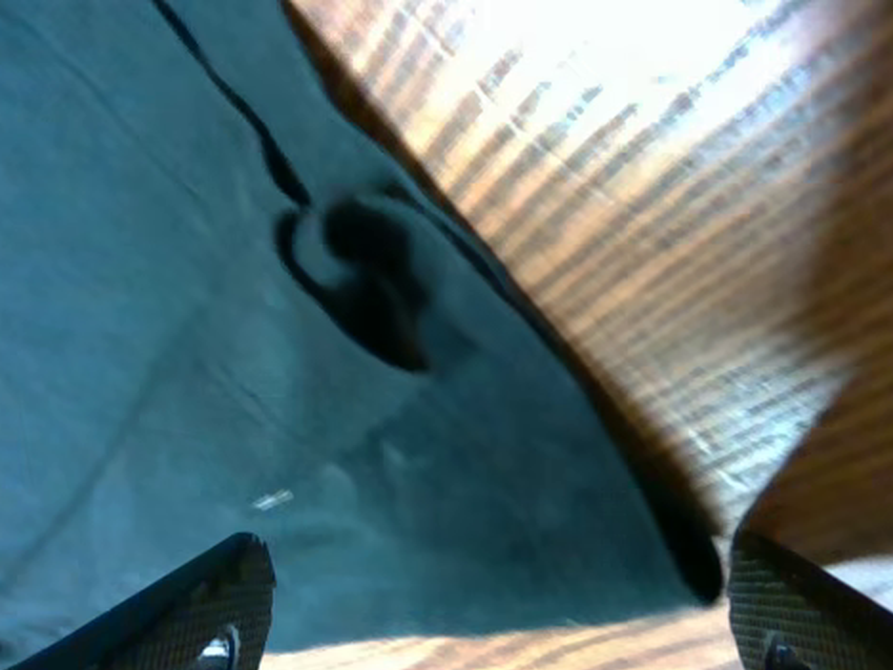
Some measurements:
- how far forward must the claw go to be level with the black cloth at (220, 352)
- 3.3 centimetres.
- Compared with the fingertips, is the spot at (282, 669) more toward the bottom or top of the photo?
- Bottom.
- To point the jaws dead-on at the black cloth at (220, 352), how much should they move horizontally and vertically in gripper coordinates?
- Left: 5.3 centimetres, up: 2.1 centimetres.
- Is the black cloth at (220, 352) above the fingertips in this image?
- Yes.
